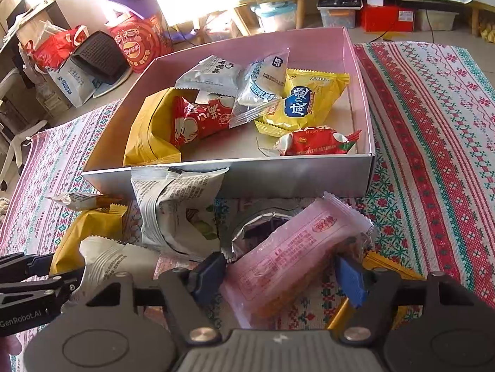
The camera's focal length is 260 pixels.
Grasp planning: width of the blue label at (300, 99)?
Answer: I'd put it at 2.3 cm.
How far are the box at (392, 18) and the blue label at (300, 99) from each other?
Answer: ~103.4 cm
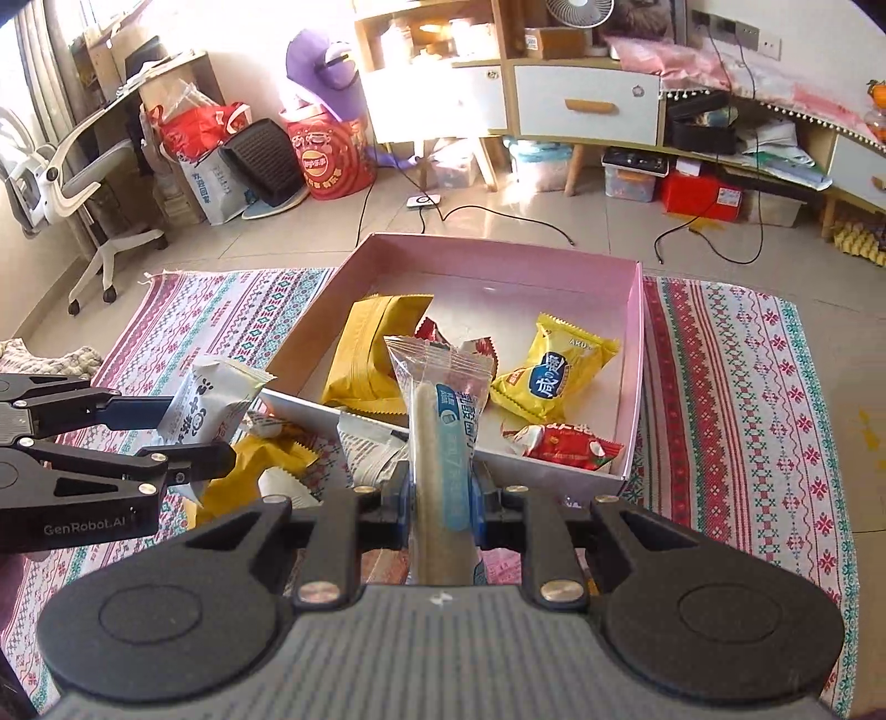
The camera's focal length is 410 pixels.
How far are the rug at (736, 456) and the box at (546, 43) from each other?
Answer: ~98.2 cm
